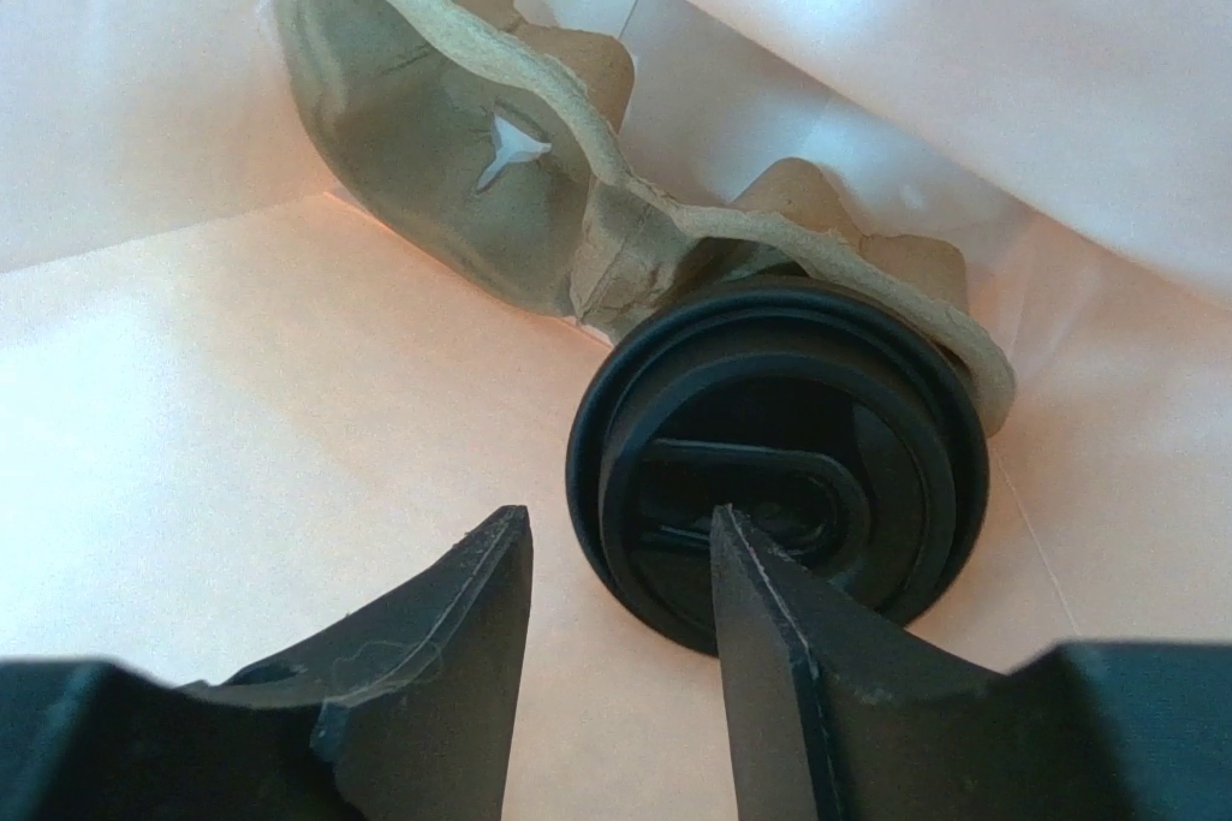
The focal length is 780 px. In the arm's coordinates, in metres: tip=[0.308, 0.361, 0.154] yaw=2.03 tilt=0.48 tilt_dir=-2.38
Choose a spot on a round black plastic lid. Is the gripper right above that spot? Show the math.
Round black plastic lid: at (778, 406)
Going straight down, the gripper lands at: (636, 459)
Error right in the picture ~ 0.030 m
Error up in the picture ~ 0.012 m
Picture right, in the arm's axes = (cos(yaw), sin(yaw)) = (cos(2.03), sin(2.03)) = (-0.443, 0.896)
Picture up, in the arm's axes = (-sin(yaw), cos(yaw)) = (-0.896, -0.443)
Move = error right * picture right + error up * picture up = 0.030 * (-0.443, 0.896) + 0.012 * (-0.896, -0.443) = (-0.024, 0.022) m
Target = tip + move = (0.308, 0.361) + (-0.024, 0.022) = (0.284, 0.383) m
Length of the move = sqrt((-0.024)**2 + 0.022**2) = 0.033 m
Lined up (within 0.02 m)? 0.033 >= 0.02, so no
